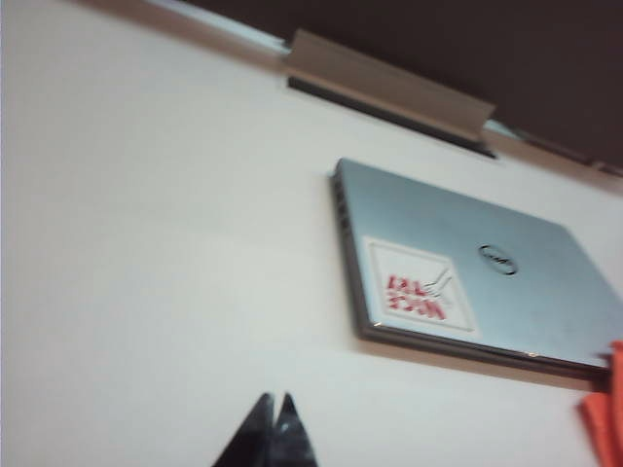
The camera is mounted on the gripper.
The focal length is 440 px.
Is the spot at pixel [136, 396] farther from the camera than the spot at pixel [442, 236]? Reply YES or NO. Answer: NO
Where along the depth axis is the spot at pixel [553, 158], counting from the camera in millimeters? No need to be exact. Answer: Around 910 millimeters
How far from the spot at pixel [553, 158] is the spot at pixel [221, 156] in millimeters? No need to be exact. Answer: Around 748 millimeters
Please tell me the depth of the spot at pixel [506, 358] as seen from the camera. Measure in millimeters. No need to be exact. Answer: Around 353 millimeters
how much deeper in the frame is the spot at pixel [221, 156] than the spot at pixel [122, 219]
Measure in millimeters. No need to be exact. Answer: Around 116 millimeters
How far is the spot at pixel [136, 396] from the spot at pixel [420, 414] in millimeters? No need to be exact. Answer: Around 174 millimeters
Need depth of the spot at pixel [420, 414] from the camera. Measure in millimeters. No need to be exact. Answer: Around 290 millimeters
